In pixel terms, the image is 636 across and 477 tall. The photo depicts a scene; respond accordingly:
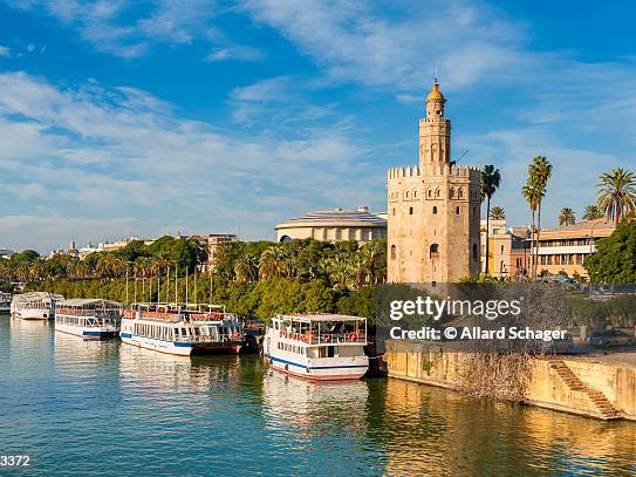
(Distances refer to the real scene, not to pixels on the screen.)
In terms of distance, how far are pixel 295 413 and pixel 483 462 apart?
15.3 metres

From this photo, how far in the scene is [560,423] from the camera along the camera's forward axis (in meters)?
45.5

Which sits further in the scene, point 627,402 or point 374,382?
point 374,382

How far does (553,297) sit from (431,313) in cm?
1418

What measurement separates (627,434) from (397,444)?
12.6 metres

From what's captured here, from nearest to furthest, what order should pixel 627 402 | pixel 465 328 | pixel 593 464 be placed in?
pixel 593 464, pixel 627 402, pixel 465 328

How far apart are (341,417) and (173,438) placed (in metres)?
11.0

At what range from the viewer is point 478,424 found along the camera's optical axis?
45642 millimetres

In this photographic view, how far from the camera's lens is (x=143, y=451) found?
4064 cm

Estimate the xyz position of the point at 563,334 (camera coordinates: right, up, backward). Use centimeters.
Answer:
(1669, -652, -5277)

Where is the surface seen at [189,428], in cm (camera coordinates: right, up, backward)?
(-765, -1127, -4600)

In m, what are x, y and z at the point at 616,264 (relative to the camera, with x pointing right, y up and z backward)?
(29.05, -2.51, -75.68)

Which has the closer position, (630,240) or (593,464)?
(593,464)

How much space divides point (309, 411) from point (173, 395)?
37.9ft

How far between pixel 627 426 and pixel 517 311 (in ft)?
37.0

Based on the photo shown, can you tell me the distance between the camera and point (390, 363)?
6386 cm

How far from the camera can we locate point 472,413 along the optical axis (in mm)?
48863

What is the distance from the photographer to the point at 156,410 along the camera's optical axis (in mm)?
50975

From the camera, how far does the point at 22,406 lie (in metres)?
51.7

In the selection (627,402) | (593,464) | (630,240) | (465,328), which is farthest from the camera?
(630,240)

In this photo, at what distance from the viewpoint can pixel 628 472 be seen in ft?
119

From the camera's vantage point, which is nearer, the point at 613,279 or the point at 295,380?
the point at 295,380

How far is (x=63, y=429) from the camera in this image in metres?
45.2
